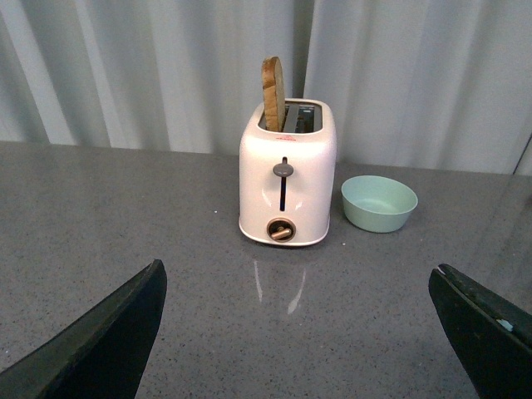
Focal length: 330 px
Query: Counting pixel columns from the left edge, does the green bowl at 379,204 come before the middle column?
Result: No
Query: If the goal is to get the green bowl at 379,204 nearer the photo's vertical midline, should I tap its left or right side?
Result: Right
